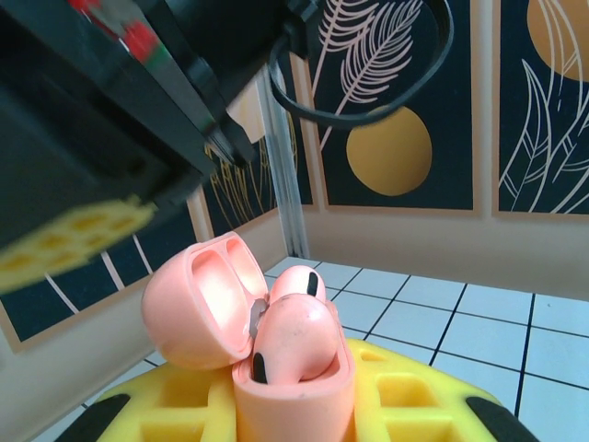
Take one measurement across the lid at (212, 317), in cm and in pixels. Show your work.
Physical size ~ 2.2 cm
Opposite edges: (180, 253), (235, 362)
Size in pixels = sqrt((235 - 180)**2 + (362 - 253)**2) = 122 px
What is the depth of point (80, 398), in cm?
52.2
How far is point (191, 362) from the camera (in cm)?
6.4
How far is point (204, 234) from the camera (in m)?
0.711
